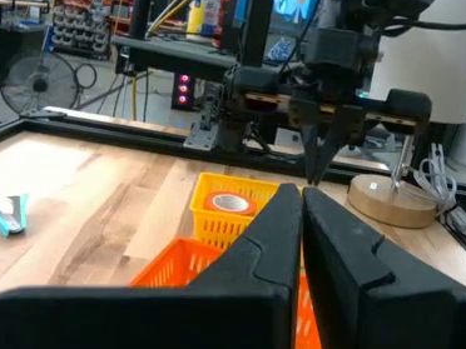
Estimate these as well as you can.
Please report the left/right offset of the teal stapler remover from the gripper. My estimate is 28.1 cm left.
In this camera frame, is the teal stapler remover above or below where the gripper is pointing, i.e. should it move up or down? Head down to aim at the teal stapler remover.
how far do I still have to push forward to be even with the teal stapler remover 26.8 cm forward.
